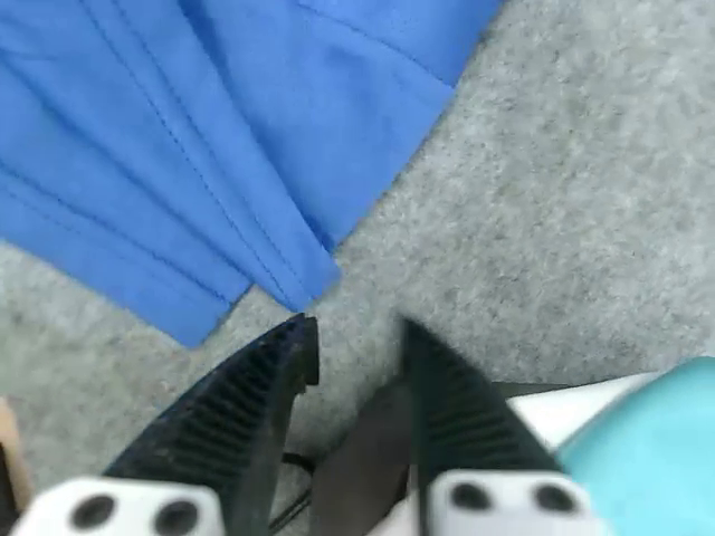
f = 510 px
farther one between pixel (549,362) and pixel (208,500): pixel (549,362)
depth at pixel (636,61) (inches): 7
pixel (387,270) depth (inches): 7
real distance pixel (208,500) to pixel (387,270) (inches): 4
more distant of pixel (438,442) / pixel (505,172): pixel (505,172)
depth reading for pixel (654,381) (inches): 7
direct distance pixel (654,381)–pixel (505,172) (inches): 3
